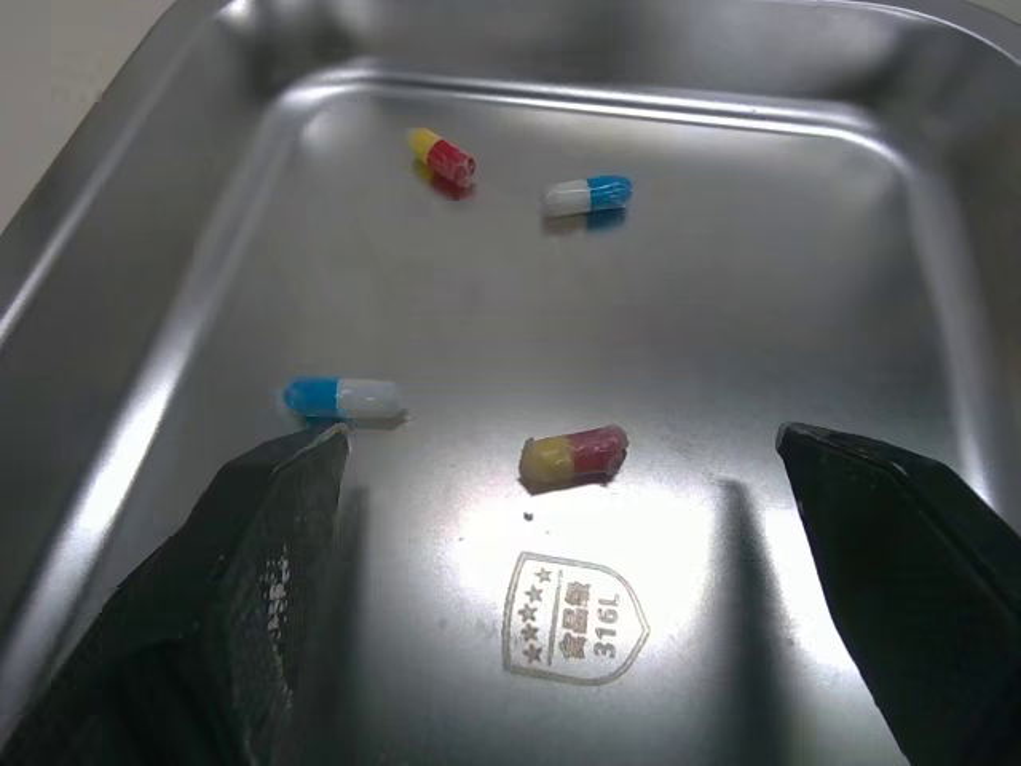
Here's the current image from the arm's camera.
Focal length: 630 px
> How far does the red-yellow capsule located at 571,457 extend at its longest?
I'd say 2.0 cm.
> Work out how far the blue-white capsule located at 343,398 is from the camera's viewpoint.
Roughly 12.0 cm.
